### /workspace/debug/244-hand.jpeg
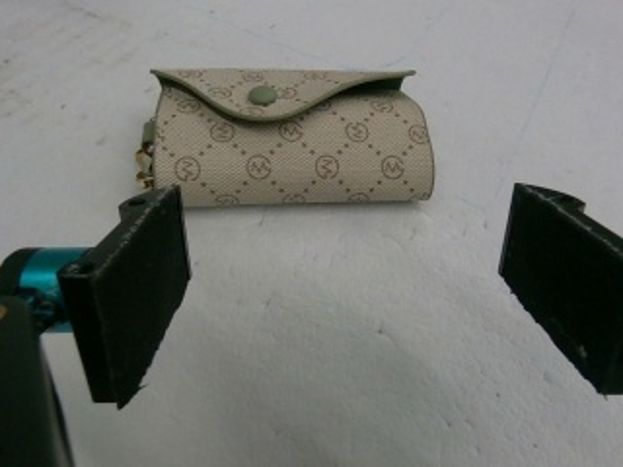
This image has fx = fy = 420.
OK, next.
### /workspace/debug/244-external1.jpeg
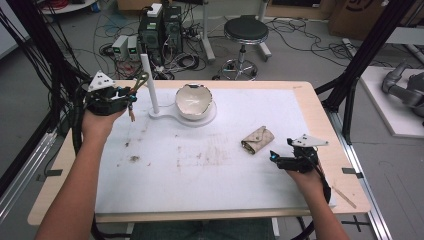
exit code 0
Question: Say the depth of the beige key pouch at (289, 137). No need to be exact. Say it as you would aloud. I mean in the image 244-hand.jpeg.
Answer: Fifteen centimetres

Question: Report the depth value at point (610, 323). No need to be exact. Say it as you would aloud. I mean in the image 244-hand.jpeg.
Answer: Seven centimetres

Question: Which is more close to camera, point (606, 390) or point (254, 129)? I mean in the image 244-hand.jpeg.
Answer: Point (606, 390)

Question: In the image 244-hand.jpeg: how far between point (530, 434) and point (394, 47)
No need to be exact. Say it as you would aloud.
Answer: Twenty centimetres

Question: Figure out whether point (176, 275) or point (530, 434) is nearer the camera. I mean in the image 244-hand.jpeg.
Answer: Point (176, 275)

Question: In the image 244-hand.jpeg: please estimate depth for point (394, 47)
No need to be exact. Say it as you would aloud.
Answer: Twenty-three centimetres

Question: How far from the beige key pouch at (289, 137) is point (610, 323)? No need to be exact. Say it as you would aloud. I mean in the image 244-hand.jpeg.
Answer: Eleven centimetres

